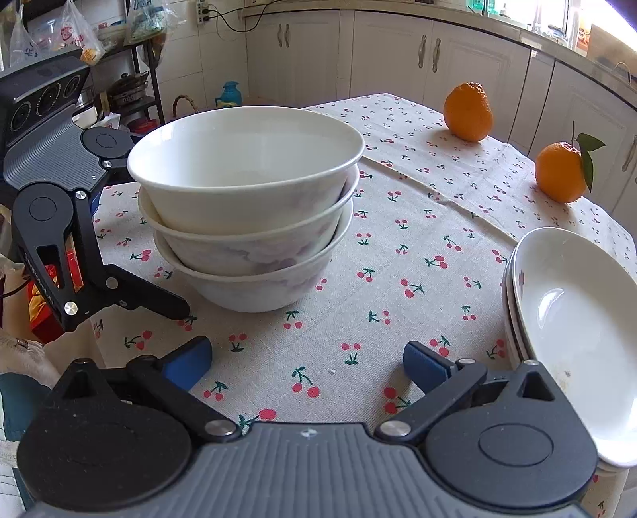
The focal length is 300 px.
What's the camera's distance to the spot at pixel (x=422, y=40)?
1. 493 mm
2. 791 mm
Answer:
2
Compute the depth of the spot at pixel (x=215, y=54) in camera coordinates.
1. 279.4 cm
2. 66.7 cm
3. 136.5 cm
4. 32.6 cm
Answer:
3
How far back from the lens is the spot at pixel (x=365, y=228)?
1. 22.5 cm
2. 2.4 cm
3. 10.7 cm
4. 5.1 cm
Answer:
1
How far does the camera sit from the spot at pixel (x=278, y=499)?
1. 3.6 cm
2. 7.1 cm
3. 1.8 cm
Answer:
1
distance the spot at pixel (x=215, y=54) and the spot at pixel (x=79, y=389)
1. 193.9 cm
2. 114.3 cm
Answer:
1
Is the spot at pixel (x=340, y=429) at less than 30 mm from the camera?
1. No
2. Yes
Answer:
1
